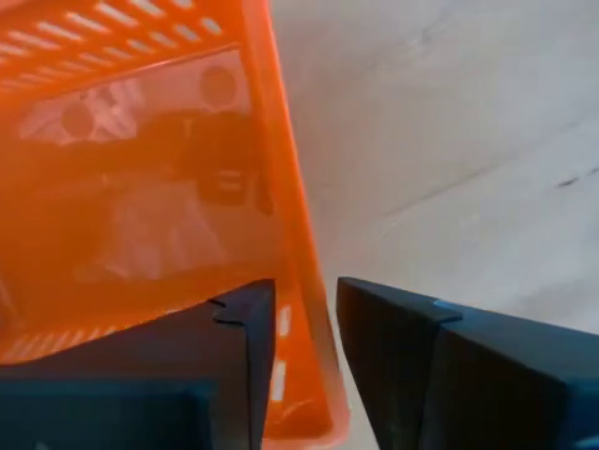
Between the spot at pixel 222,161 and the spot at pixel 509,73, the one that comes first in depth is the spot at pixel 509,73.
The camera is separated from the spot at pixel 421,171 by 5 inches.
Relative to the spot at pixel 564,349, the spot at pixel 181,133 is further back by 4 inches.
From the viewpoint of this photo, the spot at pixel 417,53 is 5 inches away.
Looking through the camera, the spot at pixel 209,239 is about 6 inches away.
